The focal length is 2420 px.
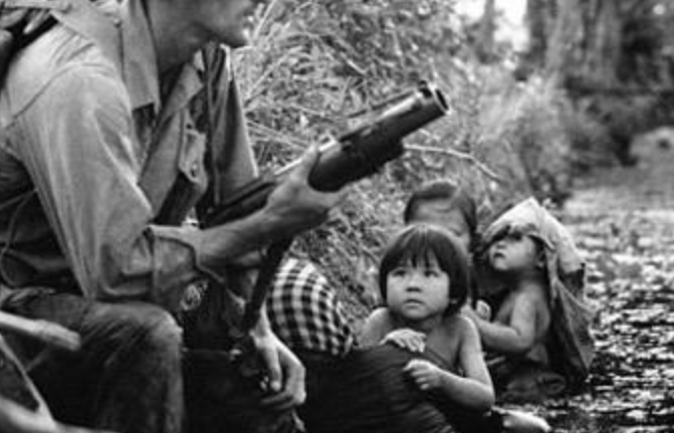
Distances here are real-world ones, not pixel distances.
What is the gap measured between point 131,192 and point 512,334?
351 centimetres

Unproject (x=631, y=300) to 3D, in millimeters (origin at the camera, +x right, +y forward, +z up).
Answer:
(1523, 12523, -437)

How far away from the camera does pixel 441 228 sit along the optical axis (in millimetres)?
7872

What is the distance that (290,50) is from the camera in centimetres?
904

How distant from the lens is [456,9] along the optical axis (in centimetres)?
1298

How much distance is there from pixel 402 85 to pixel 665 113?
121 feet

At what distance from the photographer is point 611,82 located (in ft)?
130

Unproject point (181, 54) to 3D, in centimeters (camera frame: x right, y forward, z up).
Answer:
(-37, 577, 39)

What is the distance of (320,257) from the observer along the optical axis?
29.2 feet

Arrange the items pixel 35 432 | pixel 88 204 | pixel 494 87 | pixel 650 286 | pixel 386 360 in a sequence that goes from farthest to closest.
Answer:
pixel 494 87
pixel 650 286
pixel 386 360
pixel 88 204
pixel 35 432

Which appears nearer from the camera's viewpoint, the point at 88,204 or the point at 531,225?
the point at 88,204

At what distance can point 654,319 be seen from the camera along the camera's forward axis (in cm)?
1140

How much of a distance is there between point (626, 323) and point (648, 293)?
183cm

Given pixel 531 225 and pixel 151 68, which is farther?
pixel 531 225

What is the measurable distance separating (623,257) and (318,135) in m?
7.17

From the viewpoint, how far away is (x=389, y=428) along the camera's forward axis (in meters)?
7.28

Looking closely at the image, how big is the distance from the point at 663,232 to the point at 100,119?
1388 cm

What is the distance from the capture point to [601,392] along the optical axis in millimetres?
8691

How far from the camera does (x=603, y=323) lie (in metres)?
11.2

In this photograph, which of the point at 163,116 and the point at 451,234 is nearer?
the point at 163,116

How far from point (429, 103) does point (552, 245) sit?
370 centimetres

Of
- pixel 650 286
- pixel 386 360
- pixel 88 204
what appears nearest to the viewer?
pixel 88 204

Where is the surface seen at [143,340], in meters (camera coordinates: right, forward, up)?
(-0.43, 5.41, -0.28)
